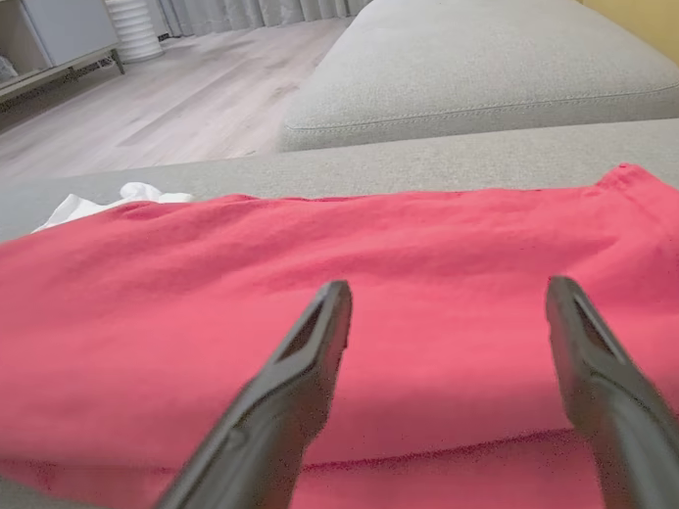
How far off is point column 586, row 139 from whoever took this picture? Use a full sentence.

Seen from the camera, point column 586, row 139 lies at a depth of 33.6 cm.

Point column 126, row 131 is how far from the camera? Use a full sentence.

Looking through the camera, point column 126, row 131 is about 199.9 cm away.

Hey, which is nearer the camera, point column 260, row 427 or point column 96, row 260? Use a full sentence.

The nearer to the camera, of point column 260, row 427 and point column 96, row 260, is point column 260, row 427.

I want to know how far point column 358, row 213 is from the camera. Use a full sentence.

Seen from the camera, point column 358, row 213 lies at a depth of 24.2 cm.

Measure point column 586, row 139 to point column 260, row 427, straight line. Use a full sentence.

The estimated distance from point column 260, row 427 to point column 586, row 139 is 34.5 cm.

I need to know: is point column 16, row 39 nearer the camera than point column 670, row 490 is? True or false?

False

